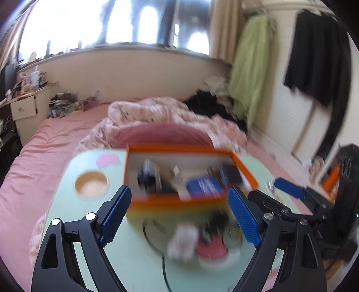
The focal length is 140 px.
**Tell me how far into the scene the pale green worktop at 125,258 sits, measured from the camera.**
roughly 15.1 cm

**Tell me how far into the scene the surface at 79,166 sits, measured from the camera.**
roughly 25.8 cm

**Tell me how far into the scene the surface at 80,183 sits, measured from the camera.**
roughly 23.0 cm

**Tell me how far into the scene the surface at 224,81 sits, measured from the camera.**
roughly 118.4 cm

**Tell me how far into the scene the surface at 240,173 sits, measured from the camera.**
roughly 27.8 cm

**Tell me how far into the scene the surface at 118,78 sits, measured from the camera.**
roughly 101.3 cm

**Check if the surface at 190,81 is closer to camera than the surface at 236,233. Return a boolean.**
false

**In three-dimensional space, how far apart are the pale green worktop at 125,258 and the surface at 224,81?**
roughly 143.4 cm

